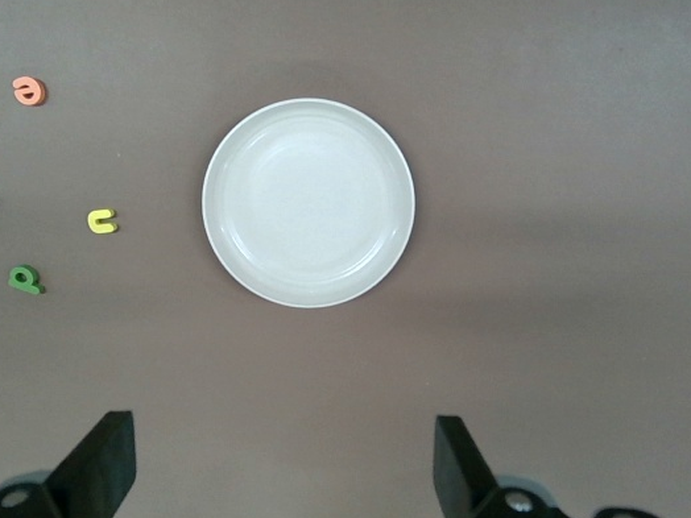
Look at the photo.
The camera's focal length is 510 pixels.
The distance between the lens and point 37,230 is 49 cm.
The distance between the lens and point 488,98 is 48 cm.
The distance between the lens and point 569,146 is 49 cm.
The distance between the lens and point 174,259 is 51 cm.
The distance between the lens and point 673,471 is 59 cm.
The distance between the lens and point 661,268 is 53 cm.
